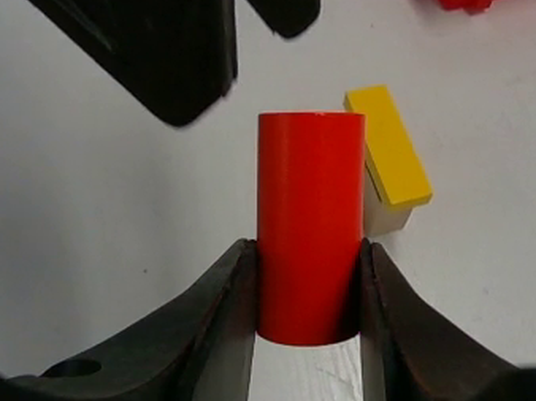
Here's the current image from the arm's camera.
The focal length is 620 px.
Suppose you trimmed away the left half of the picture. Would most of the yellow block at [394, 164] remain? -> yes
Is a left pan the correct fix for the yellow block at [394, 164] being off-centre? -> no
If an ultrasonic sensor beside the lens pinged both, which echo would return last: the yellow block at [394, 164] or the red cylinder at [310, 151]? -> the yellow block
